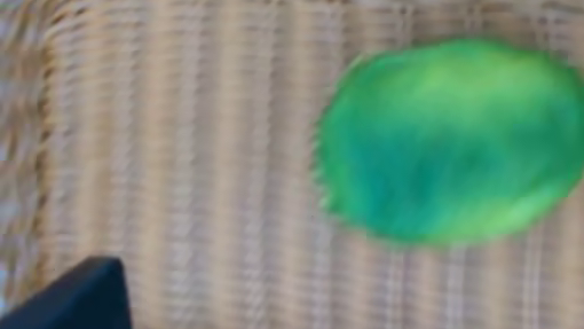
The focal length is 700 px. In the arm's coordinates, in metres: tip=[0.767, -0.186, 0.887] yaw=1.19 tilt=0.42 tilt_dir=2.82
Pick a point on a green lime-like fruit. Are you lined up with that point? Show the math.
Green lime-like fruit: pixel (458, 141)
Going straight down, the gripper lands at: (375, 213)
Error right in the image: about 0.024 m
Error up in the image: about 0.021 m
Image right, in the arm's axes = (cos(yaw), sin(yaw)) = (cos(1.19), sin(1.19)) = (0.372, 0.928)
Image up, in the arm's axes = (-sin(yaw), cos(yaw)) = (-0.928, 0.372)
Move = error right * image right + error up * image up = 0.024 * (0.372, 0.928) + 0.021 * (-0.928, 0.372) = (-0.011, 0.030) m
New position = tip + move = (0.767, -0.186) + (-0.011, 0.030) = (0.756, -0.156) m
Distance to move = sqrt((-0.011)^2 + 0.030^2) = 0.032 m
Lined up (within 0.02 m)? 0.032 >= 0.02, so no
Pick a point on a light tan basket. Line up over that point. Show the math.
Light tan basket: pixel (173, 175)
Going straight down, the gripper lands at: (375, 213)
Error right in the image: about -0.072 m
Error up in the image: about 0.008 m
Image right, in the arm's axes = (cos(yaw), sin(yaw)) = (cos(1.19), sin(1.19)) = (0.372, 0.928)
Image up, in the arm's axes = (-sin(yaw), cos(yaw)) = (-0.928, 0.372)
Move = error right * image right + error up * image up = -0.072 * (0.372, 0.928) + 0.008 * (-0.928, 0.372) = (-0.034, -0.064) m
New position = tip + move = (0.767, -0.186) + (-0.034, -0.064) = (0.733, -0.250) m
Distance to move = sqrt((-0.034)^2 + (-0.064)^2) = 0.072 m
Lined up before moving (within 0.02 m)? 0.072 >= 0.02, so no
